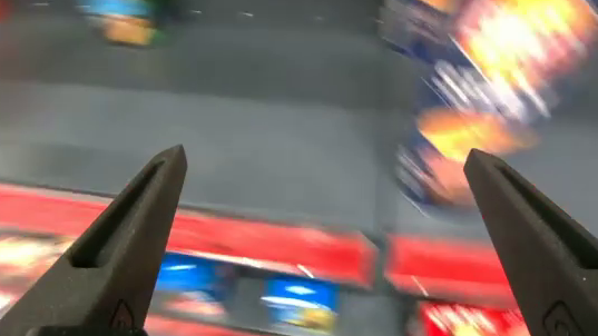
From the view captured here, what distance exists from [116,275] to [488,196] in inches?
3.99

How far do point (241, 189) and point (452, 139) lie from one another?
0.177m

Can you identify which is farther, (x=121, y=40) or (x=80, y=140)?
(x=121, y=40)

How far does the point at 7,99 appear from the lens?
423 mm

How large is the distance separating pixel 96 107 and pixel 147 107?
60 millimetres

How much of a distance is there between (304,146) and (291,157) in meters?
0.018

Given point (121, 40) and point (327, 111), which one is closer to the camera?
point (327, 111)

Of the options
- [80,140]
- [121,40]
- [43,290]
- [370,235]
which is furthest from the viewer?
[121,40]

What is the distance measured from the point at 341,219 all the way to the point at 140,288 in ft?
0.724

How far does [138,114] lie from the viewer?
1.294 ft

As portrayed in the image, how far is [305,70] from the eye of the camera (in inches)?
16.65

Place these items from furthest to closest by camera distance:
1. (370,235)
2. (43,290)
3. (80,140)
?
(80,140)
(370,235)
(43,290)

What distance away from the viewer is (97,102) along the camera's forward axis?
0.411m

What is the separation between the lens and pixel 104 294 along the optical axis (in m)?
0.070

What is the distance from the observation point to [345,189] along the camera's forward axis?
313mm

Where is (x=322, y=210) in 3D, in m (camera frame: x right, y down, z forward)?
(0.020, 0.036, 0.302)

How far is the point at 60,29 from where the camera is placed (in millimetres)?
526

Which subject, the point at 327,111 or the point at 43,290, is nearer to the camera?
the point at 43,290

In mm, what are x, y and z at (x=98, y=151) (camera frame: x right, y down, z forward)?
(-199, -16, 361)

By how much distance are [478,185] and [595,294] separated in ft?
0.158

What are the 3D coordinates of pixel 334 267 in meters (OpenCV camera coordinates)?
(0.029, 0.082, 0.298)

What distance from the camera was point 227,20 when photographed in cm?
50.4

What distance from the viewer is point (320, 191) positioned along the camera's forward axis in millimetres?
314
